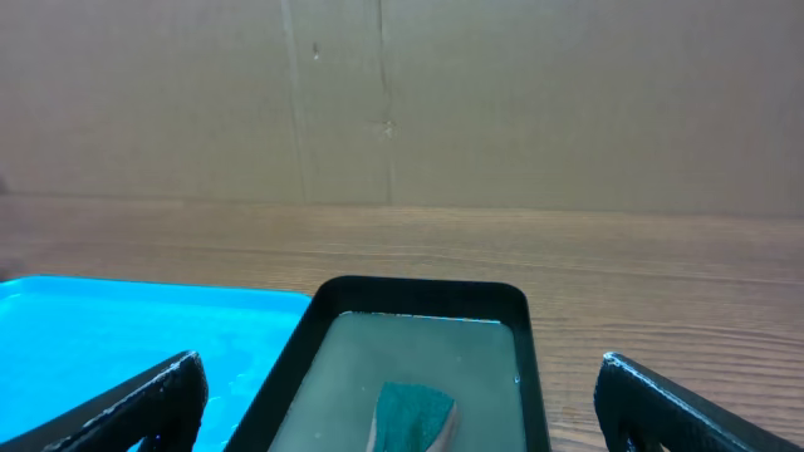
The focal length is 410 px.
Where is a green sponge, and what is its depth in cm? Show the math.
Pixel: (415, 422)
Edges: (374, 417), (456, 417)
Apparent size = 456 - 374 = 82 px
Actual size ≈ 5.6 cm
Depth = focal length × actual size / apparent size = 410 × 5.6 / 82 = 28.0 cm
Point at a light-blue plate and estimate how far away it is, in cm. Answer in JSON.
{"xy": [91, 330], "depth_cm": 40.4}
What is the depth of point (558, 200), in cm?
59.7
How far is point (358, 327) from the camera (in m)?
0.385
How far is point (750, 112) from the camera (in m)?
0.504
